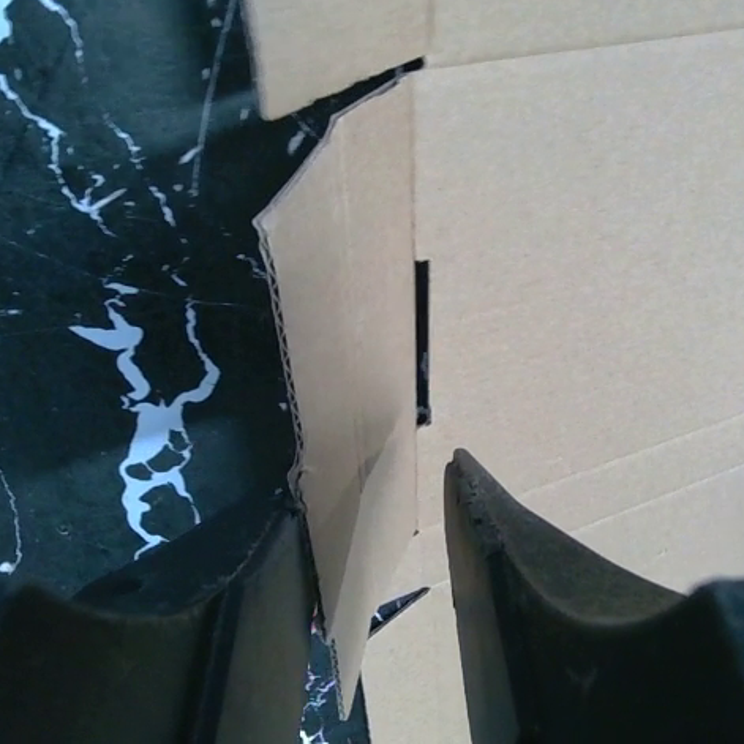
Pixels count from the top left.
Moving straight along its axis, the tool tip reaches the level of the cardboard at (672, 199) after 71mm.
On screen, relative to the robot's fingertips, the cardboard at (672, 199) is higher.
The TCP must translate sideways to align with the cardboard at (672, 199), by 78mm to the right.
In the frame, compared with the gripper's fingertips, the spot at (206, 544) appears lower.
